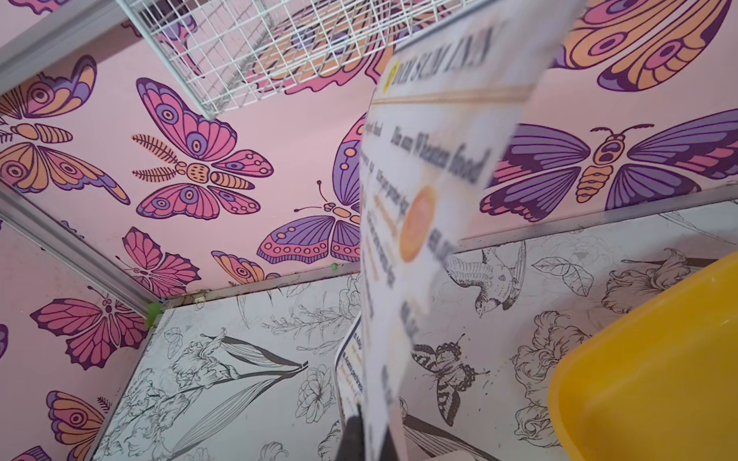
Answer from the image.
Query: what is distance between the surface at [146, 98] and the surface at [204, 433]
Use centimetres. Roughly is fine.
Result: Around 40 centimetres.
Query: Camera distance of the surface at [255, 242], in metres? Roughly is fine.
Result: Looks like 0.57 metres.
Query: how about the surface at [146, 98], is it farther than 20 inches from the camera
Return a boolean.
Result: false
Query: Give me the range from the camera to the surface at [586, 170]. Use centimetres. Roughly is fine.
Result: Approximately 43 centimetres.
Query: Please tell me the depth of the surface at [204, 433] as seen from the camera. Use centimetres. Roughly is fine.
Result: Its depth is about 45 centimetres.
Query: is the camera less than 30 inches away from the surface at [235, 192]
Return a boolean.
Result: true
